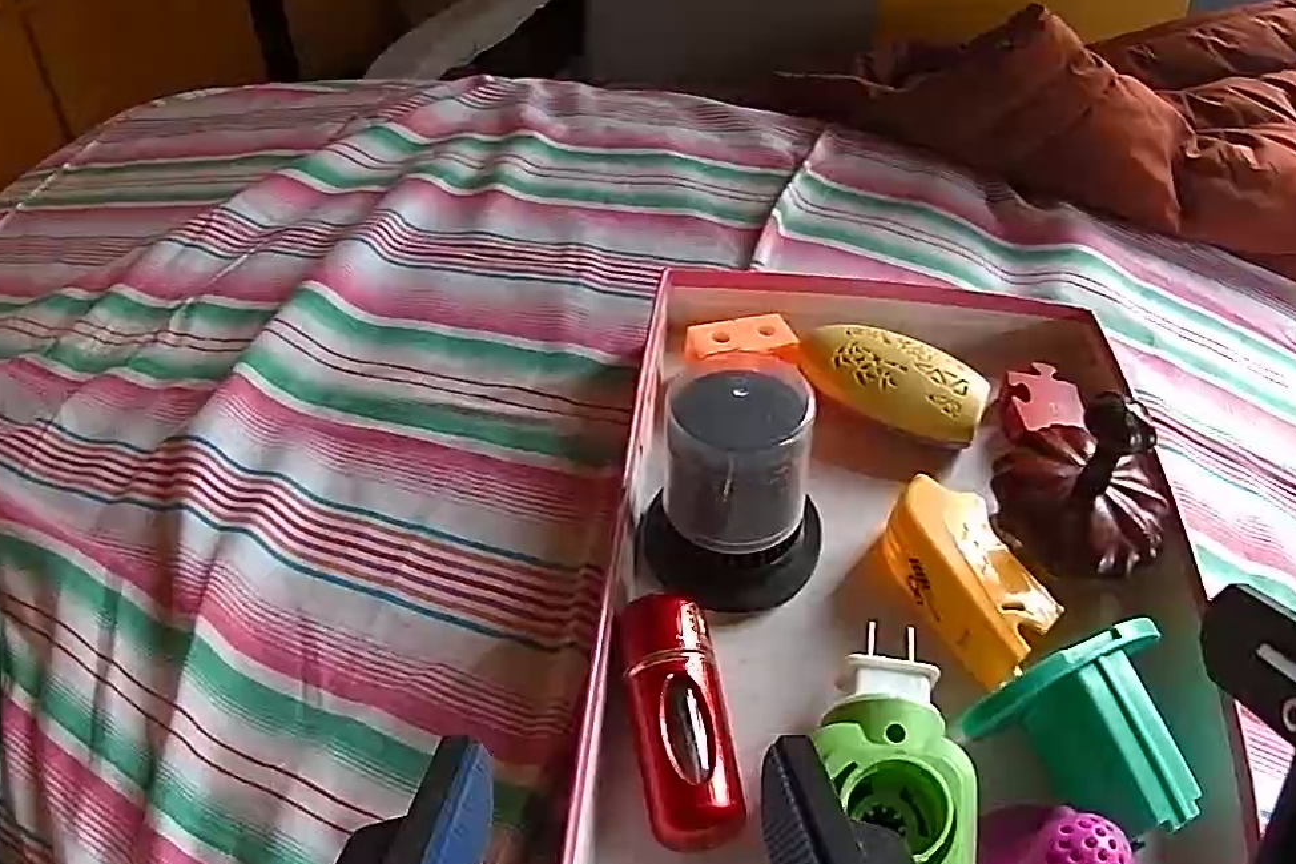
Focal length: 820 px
Input: After a horizontal mirror of the image, is the red cylinder at pixel (668, 660) found to the right or left of the green plug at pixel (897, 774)?
(A) right
(B) left
Output: A
Input: In a Ken Burns effect going from the green plug to the red cylinder at pixel (668, 660), does the view drift left or right?
(A) left
(B) right
Output: A
